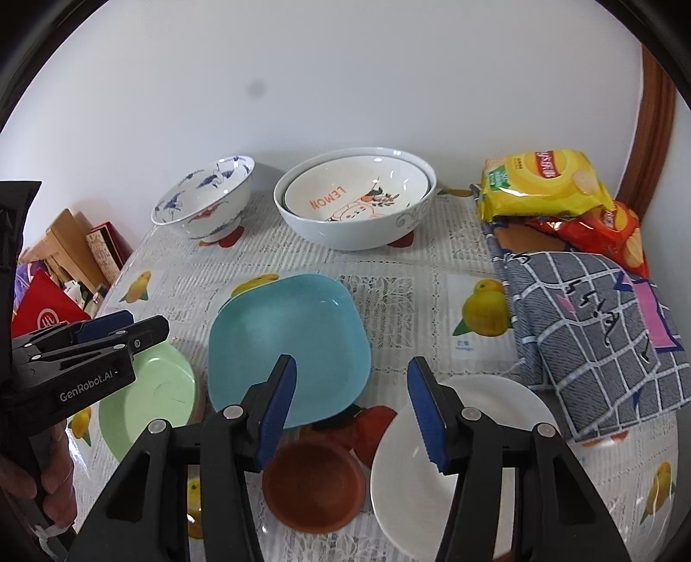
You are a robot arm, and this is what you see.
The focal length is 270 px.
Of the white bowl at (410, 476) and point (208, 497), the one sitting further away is the white bowl at (410, 476).
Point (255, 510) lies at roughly 152 mm from the camera.
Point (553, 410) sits 166 mm from the camera.
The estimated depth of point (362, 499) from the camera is 135 mm.
